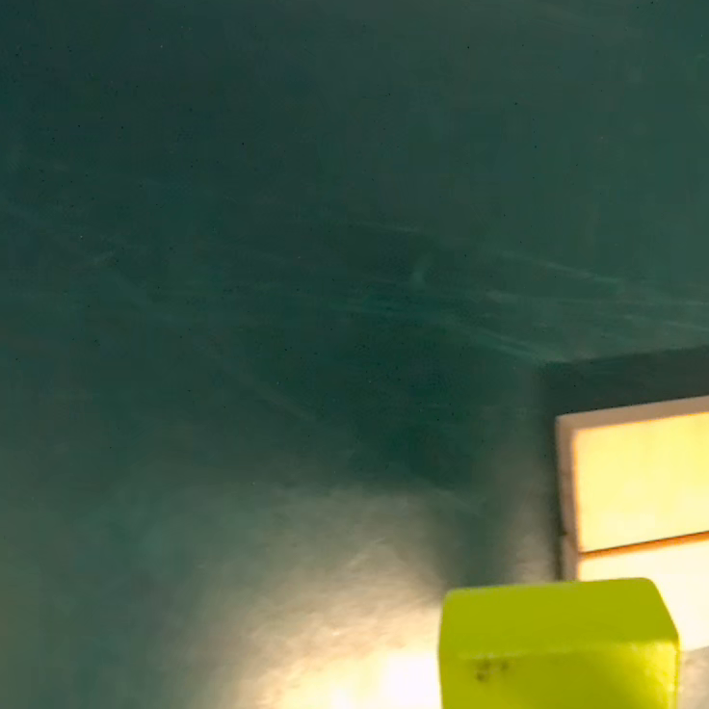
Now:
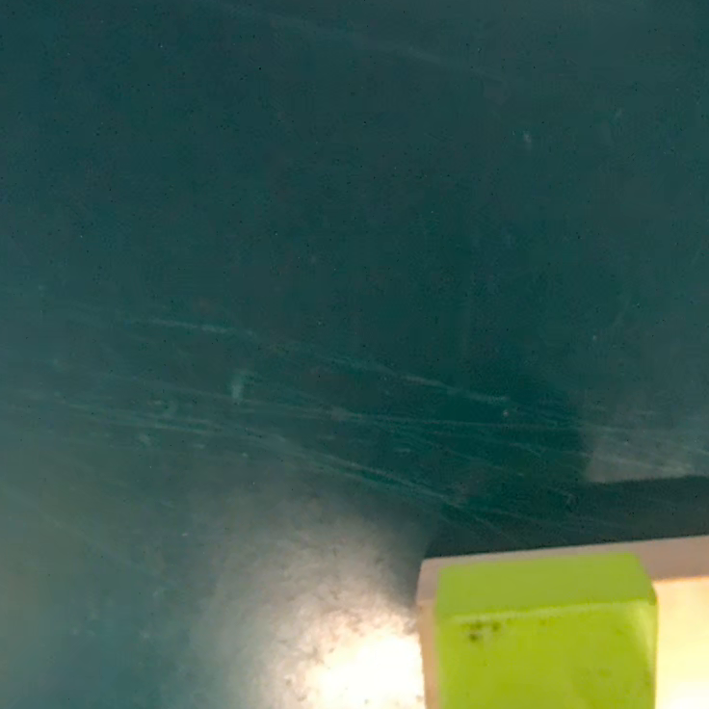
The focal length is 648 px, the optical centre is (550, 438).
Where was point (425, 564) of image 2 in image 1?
[557, 421]
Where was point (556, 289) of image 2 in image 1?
[655, 193]
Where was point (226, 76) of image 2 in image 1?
[420, 31]
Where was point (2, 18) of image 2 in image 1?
out of view
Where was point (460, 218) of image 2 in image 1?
[586, 138]
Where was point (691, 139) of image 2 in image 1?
out of view
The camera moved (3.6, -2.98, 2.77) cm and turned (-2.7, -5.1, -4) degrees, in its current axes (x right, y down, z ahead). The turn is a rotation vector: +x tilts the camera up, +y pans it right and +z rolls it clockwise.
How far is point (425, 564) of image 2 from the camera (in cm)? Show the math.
Match in image 1: (557, 421)
Lens distortion: small, but non-square pixels can throw off triangulation
Estimated depth ~ 10.9 cm
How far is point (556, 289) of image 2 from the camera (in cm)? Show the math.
Match in image 1: (655, 193)
Lens distortion: small, but non-square pixels can throw off triangulation
Estimated depth ~ 10.1 cm
